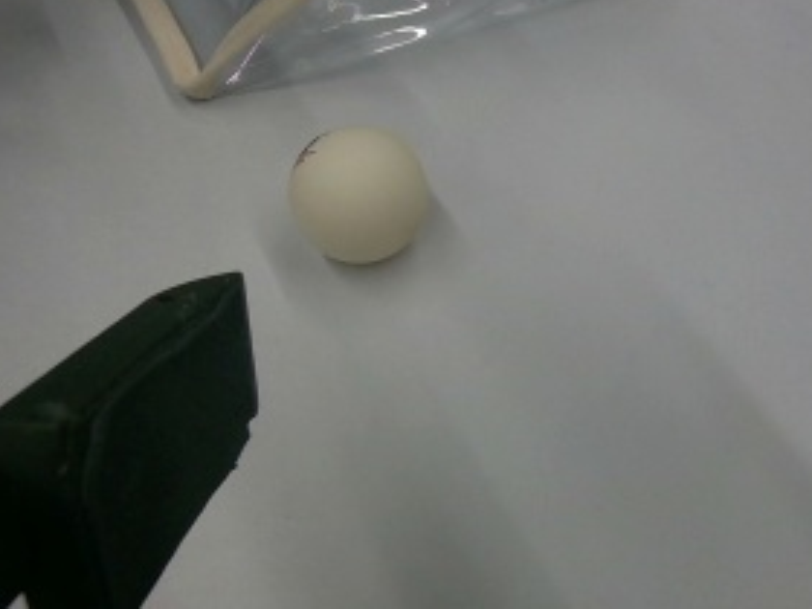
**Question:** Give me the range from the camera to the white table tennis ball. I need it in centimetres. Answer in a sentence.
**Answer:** Looking through the camera, the white table tennis ball is about 16.8 cm away.

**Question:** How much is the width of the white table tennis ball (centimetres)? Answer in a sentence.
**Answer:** The breadth of the white table tennis ball is about 3.7 cm.

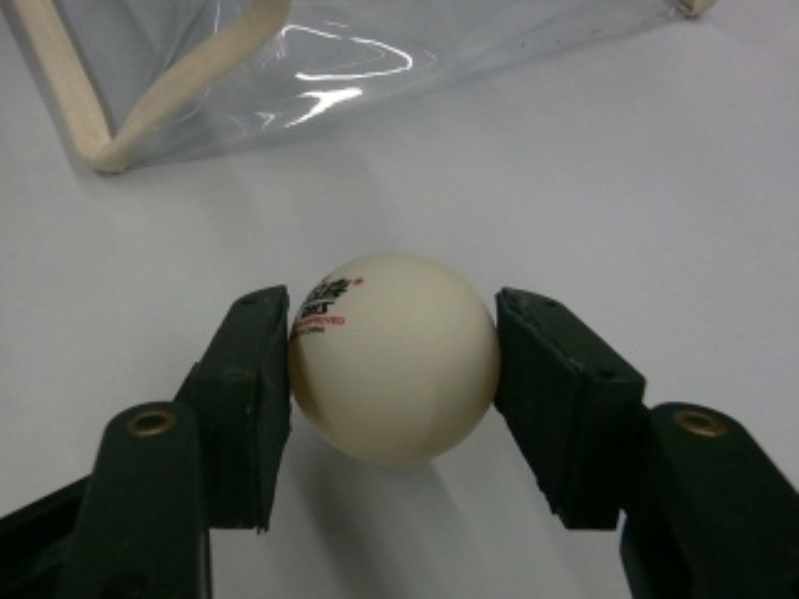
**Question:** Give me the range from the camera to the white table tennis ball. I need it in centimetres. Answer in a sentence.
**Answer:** Looking through the camera, the white table tennis ball is about 8.1 cm away.

